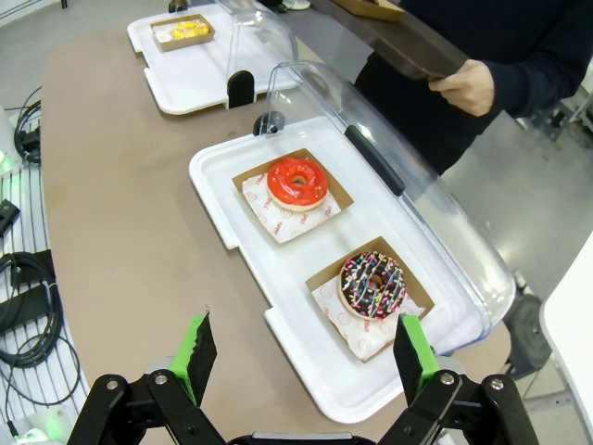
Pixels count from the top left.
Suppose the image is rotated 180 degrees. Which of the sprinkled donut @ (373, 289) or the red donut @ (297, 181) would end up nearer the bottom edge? the red donut
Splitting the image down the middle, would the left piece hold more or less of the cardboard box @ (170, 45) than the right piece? more
